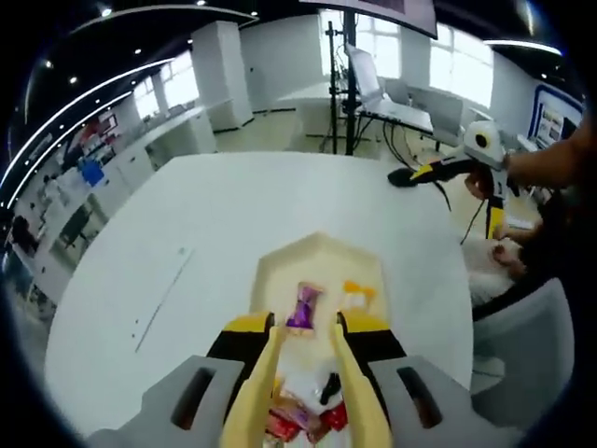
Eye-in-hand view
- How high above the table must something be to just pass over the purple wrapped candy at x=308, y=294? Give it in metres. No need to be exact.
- 0.03 meters
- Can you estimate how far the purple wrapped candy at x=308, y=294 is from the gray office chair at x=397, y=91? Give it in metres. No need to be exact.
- 4.43 meters
